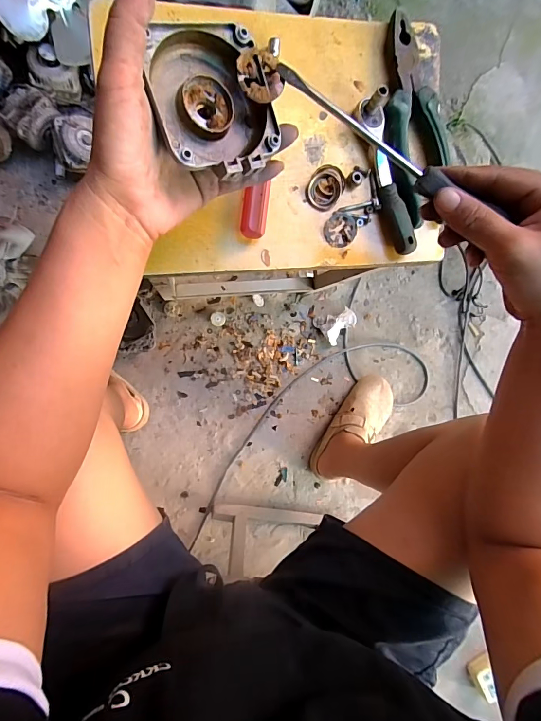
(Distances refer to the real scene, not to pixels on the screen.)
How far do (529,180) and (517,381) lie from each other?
0.470 ft

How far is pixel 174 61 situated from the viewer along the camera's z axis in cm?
25.1

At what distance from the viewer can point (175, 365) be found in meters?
0.78

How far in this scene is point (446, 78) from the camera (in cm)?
90.6

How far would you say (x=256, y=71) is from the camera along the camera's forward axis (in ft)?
0.85

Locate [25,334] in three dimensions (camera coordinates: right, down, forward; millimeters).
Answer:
(-150, -16, 235)

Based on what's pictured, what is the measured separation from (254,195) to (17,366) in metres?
0.23

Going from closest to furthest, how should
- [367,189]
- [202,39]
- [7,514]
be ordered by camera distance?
[7,514]
[202,39]
[367,189]

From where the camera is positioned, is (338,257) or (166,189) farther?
(338,257)

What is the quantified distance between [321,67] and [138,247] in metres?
0.27

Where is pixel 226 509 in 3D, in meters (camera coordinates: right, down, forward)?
(-0.089, 0.304, 0.778)

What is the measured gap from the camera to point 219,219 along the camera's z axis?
36.4cm

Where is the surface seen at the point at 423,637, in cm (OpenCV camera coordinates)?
(15.2, 27.4, 37.9)

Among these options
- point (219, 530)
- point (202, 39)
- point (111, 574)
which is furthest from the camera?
point (219, 530)

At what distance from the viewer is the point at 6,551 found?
0.20 metres

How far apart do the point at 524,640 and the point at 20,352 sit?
37.9 cm

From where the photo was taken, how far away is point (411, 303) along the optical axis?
0.87 meters

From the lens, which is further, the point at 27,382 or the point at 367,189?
the point at 367,189

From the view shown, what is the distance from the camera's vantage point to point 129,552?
14.25 inches

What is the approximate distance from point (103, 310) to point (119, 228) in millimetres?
54

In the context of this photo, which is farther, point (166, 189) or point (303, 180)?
point (303, 180)

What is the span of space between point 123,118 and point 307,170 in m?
0.20

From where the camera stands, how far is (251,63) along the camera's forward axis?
0.26 meters
